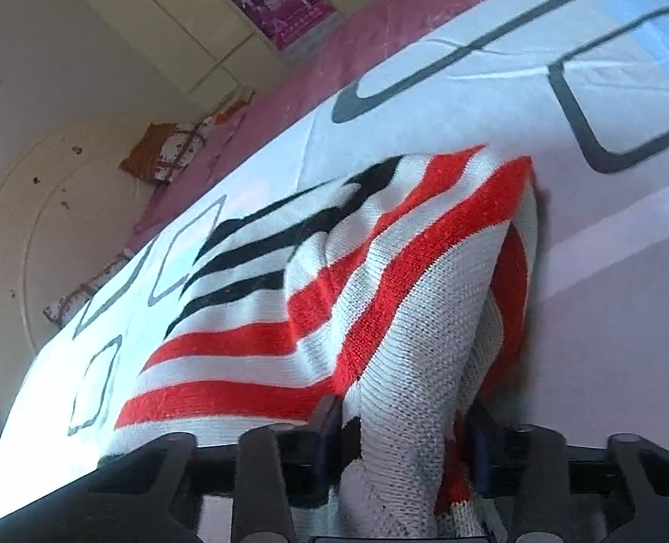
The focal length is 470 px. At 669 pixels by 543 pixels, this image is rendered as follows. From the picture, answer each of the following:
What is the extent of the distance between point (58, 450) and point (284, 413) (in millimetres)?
475

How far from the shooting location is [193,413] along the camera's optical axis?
0.17 meters

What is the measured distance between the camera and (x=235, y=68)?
8.060 feet

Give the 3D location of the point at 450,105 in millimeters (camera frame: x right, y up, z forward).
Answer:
(73, 110, 289)

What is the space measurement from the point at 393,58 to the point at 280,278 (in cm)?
29.7

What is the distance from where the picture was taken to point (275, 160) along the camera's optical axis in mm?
444

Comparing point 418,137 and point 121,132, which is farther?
point 121,132

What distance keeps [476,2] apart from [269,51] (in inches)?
64.41

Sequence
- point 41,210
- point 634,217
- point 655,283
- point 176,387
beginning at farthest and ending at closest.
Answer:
1. point 41,210
2. point 176,387
3. point 634,217
4. point 655,283

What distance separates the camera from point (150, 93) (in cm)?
231.0

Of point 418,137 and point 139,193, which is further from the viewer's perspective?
point 139,193

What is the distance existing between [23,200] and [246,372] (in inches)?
69.43

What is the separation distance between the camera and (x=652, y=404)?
0.366 ft

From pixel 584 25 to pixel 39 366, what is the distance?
1.00m

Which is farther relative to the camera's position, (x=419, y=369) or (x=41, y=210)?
(x=41, y=210)

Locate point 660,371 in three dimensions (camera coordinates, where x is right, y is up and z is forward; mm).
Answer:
(98, -30, 115)

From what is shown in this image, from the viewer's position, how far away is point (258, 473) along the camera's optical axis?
0.252 feet

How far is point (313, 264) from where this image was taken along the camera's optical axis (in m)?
0.19

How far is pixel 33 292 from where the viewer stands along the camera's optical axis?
139.2 centimetres

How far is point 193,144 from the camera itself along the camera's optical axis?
201.4cm

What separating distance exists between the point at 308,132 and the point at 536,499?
0.40 metres

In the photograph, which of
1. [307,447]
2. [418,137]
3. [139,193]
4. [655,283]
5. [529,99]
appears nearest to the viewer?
[307,447]

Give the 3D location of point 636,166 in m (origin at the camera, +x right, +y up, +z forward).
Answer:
(0.123, 0.046, 0.162)
